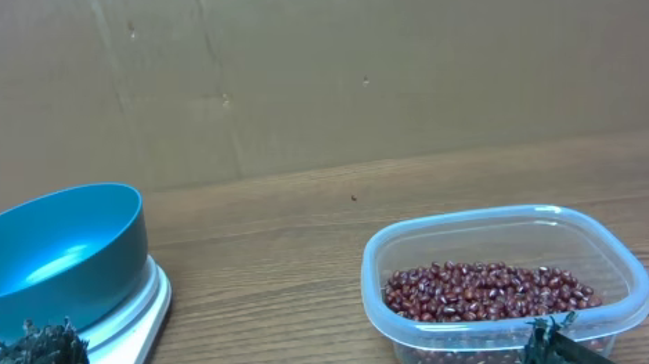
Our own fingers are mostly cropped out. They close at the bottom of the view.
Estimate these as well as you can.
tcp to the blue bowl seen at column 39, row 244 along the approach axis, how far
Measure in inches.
Approximately 11.3 in.
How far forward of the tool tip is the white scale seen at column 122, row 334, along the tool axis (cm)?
The white scale seen at column 122, row 334 is 19.9 cm ahead.
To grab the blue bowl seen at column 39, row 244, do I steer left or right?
Pretty sure it's left.
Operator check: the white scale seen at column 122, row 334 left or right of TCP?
That's left.
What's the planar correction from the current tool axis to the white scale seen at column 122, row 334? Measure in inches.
Go 5.8 in left and 7.2 in down.
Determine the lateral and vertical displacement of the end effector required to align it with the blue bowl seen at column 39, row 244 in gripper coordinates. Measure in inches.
It's 10.1 in left and 6.1 in down.
